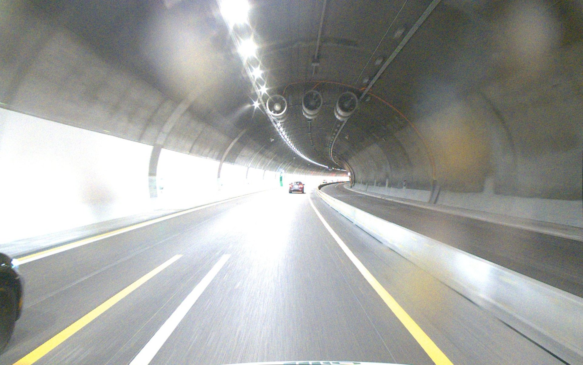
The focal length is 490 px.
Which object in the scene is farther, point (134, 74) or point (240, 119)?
point (240, 119)

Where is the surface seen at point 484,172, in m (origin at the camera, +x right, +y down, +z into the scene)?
(9.74, -0.35, 25.35)

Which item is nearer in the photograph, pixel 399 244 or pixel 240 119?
pixel 399 244

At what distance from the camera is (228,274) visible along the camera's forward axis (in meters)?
8.06

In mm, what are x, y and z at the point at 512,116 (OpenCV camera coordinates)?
(9120, -2534, 20655)

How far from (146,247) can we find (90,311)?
5702 millimetres

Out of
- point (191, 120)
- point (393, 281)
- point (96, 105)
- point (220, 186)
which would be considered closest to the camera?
point (393, 281)

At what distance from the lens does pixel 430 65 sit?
2328 cm

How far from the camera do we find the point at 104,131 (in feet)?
57.3

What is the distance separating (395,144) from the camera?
43.9m

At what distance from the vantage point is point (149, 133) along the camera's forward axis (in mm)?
22389

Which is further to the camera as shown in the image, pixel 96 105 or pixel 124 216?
pixel 124 216

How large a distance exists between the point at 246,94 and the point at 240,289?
26421mm

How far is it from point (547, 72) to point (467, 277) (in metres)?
12.4

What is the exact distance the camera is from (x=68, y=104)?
46.6 feet

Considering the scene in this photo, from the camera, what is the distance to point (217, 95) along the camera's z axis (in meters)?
28.0

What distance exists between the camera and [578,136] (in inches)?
658

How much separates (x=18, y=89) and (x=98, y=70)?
3.21m

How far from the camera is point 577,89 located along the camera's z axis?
1578 cm

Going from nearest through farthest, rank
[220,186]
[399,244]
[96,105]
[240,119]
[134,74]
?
[399,244] → [96,105] → [134,74] → [240,119] → [220,186]

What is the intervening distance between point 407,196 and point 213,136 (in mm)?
17415

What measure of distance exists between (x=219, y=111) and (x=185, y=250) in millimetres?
21854

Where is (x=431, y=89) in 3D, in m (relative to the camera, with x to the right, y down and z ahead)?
(7.22, -4.58, 26.12)
